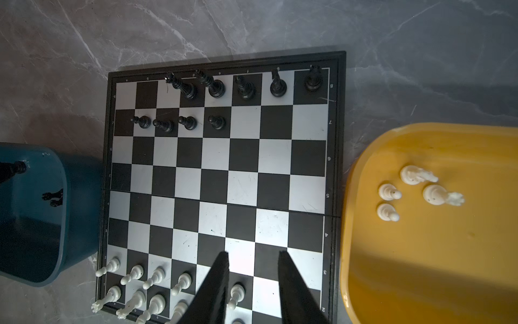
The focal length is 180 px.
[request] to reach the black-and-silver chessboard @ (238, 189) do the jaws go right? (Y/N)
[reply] N
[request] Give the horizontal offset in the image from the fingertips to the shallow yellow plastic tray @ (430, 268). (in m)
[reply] Right by 0.174m
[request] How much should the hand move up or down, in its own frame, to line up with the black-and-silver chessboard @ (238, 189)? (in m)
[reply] Down by 0.038m
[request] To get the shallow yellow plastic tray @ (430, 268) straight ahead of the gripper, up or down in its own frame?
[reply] Down
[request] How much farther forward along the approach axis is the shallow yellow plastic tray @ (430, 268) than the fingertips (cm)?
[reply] 4.9cm
